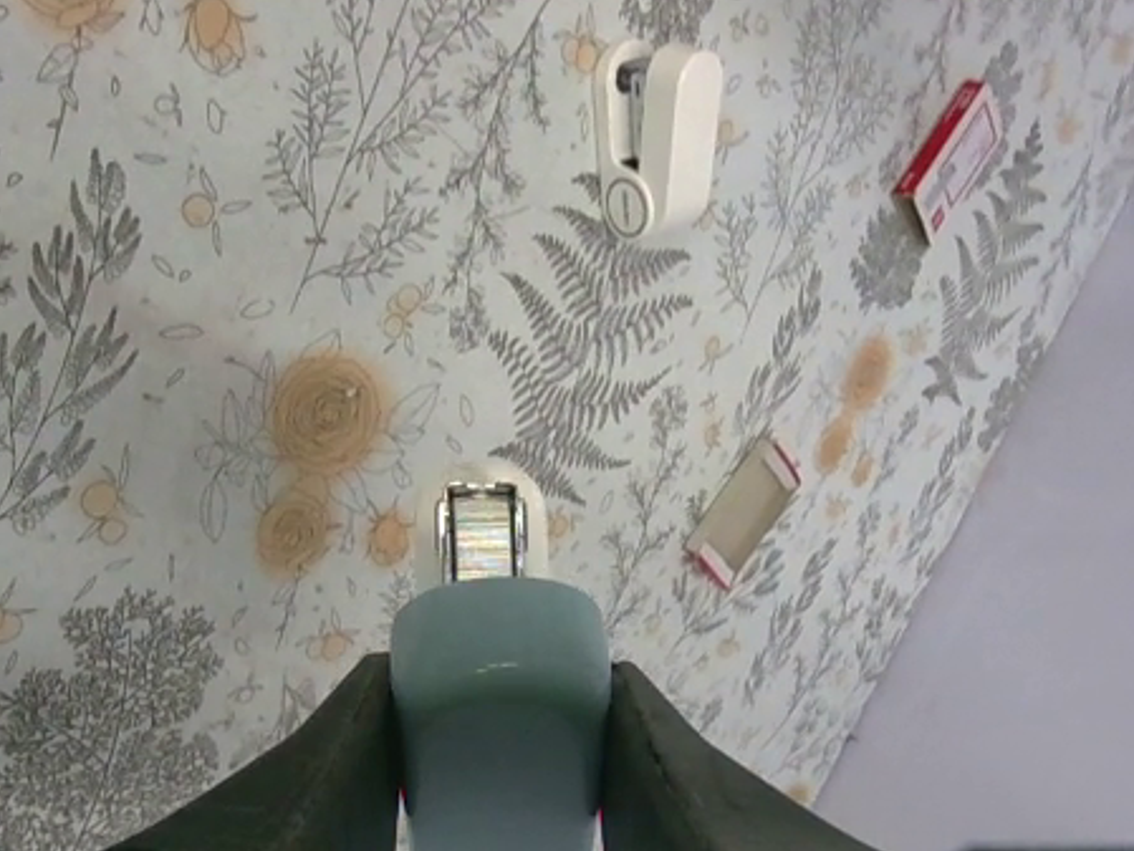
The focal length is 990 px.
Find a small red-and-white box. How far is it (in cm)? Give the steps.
Location: (955, 155)
Opposite edges: (917, 213), (991, 99)
Apparent span = √((991 - 917)² + (213 - 99)²) = 136 px
True span ≈ 6.8 cm
Distance = focal length × true span / apparent span = 990 × 6.8 / 136 = 49.5 cm
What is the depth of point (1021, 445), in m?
0.64
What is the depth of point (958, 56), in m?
0.47
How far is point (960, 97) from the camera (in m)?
0.47
